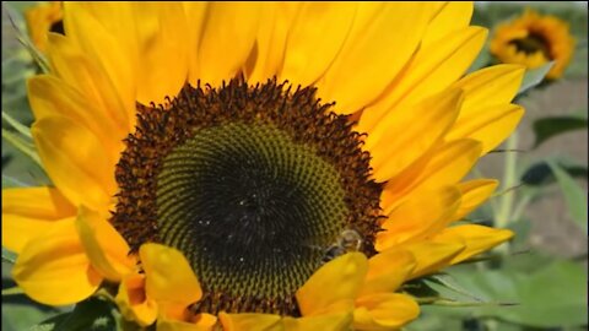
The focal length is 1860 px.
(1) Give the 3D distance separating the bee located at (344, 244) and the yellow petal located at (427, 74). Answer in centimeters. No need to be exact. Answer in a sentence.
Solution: From the bee located at (344, 244) to the yellow petal located at (427, 74) it is 6 centimetres.
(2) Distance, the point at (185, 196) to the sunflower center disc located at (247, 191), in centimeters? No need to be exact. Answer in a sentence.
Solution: Going straight from the point at (185, 196) to the sunflower center disc located at (247, 191) covers 2 centimetres.
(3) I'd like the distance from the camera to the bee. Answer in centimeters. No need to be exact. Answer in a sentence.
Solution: In camera coordinates, the bee has a depth of 56 centimetres.
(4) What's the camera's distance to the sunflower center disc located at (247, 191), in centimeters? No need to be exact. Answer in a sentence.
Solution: Looking through the camera, the sunflower center disc located at (247, 191) is about 57 centimetres away.
